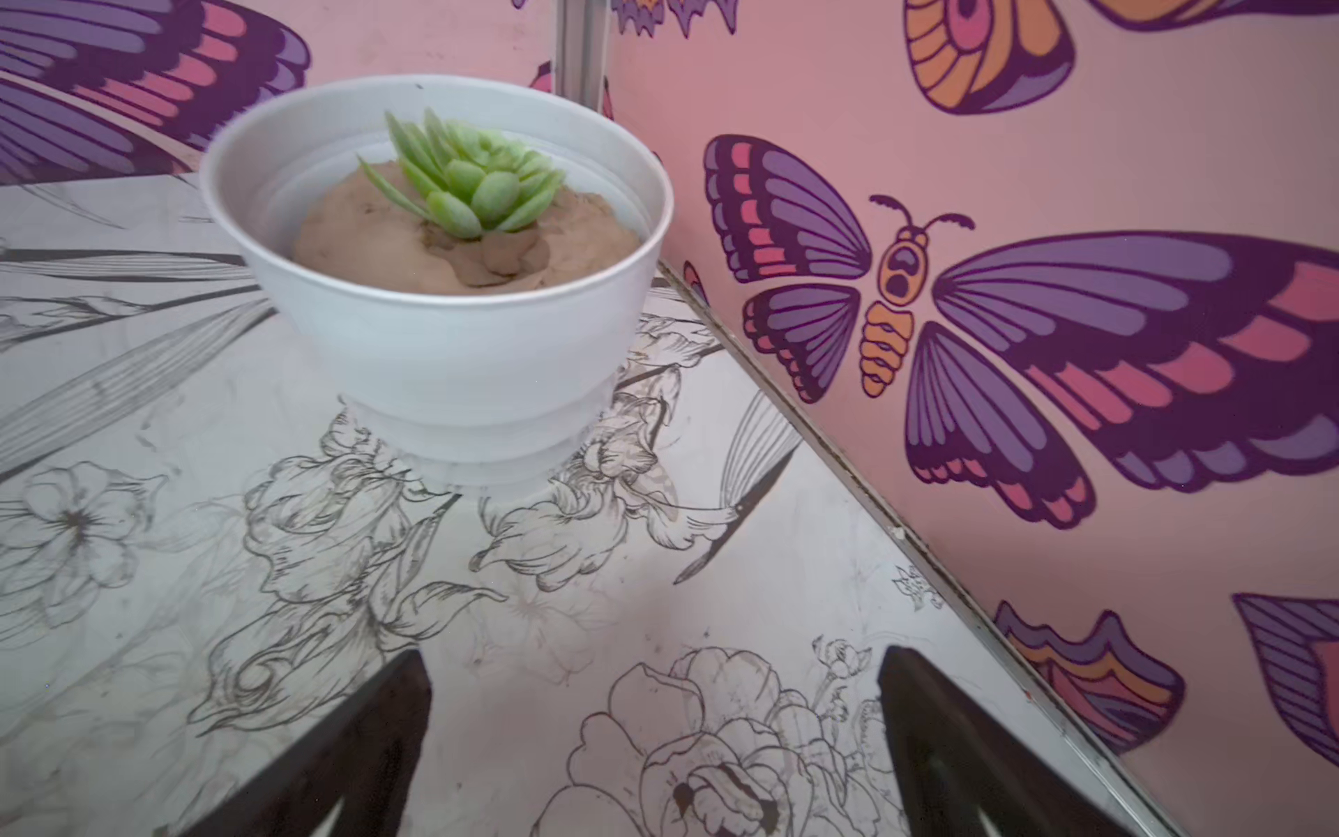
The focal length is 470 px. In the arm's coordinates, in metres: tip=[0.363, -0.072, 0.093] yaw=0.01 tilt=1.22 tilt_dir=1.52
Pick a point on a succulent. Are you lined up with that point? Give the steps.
Succulent: at (485, 184)
Going straight down, the gripper lands at: (616, 759)
Error right in the image ≈ -0.057 m
Error up in the image ≈ 0.104 m
Image right, in the arm's axes = (cos(yaw), sin(yaw)) = (cos(0.01), sin(0.01)) = (1.000, 0.010)
Image up, in the arm's axes = (-sin(yaw), cos(yaw)) = (-0.010, 1.000)
Move = error right * image right + error up * image up = -0.057 * (1.000, 0.010) + 0.104 * (-0.010, 1.000) = (-0.058, 0.103) m
Target = tip + move = (0.363, -0.072) + (-0.058, 0.103) = (0.305, 0.031) m
Length of the move = sqrt((-0.058)^2 + 0.103^2) = 0.118 m
Lined up (within 0.02 m)? 0.118 >= 0.02, so no
